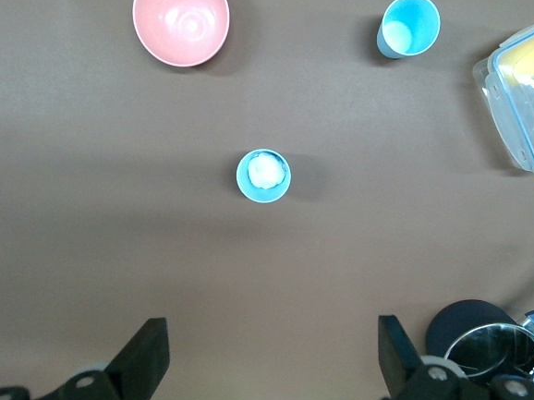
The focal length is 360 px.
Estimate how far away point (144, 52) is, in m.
0.550
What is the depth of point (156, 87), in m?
0.559
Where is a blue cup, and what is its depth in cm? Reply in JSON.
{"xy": [409, 28], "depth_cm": 53.5}
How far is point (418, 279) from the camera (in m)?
0.617
